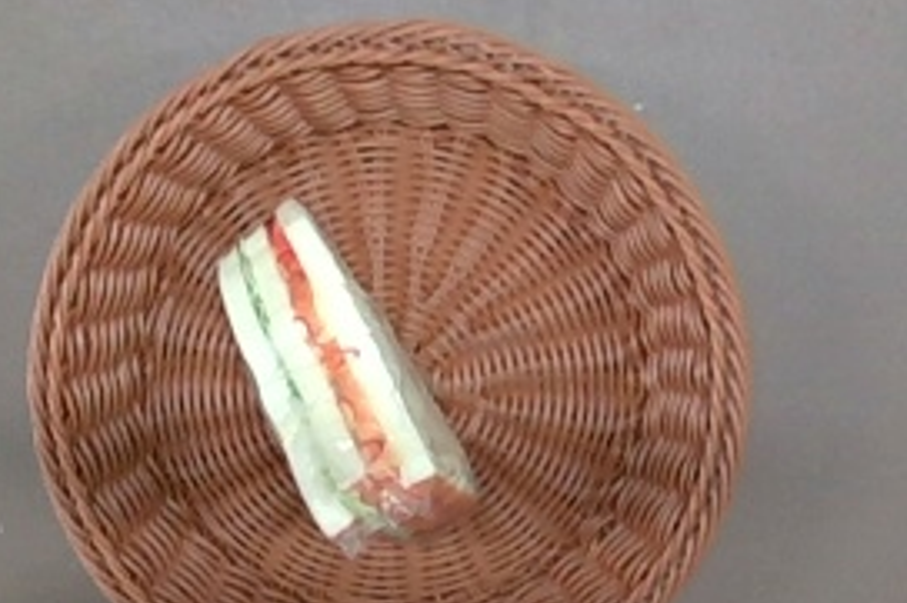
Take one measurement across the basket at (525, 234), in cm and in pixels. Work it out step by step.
True size ≈ 29.0 cm
Edges: (31, 376), (748, 376)
Apparent size = 748 - 31 = 717 px
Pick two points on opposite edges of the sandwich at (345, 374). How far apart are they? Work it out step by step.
True size ≈ 5.6 cm
Edges: (267, 418), (398, 345)
Apparent size = √((398 - 267)² + (418 - 345)²) = 150 px
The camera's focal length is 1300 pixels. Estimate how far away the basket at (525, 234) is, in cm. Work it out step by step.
Distance from the camera = focal length × true size / apparent size = 1300 × 29.0 / 717 = 52.6 cm
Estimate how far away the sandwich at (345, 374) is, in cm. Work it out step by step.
Distance from the camera = focal length × true size / apparent size = 1300 × 5.6 / 150 = 48.5 cm
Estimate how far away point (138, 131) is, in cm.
50.2
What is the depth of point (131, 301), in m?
0.55
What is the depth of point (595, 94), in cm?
49.9
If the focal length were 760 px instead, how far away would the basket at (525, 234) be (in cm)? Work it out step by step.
Distance from the camera = focal length × true size / apparent size = 760 × 29.0 / 717 = 30.7 cm
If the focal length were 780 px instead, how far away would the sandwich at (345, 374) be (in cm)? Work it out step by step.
Distance from the camera = focal length × true size / apparent size = 780 × 5.6 / 150 = 29.1 cm
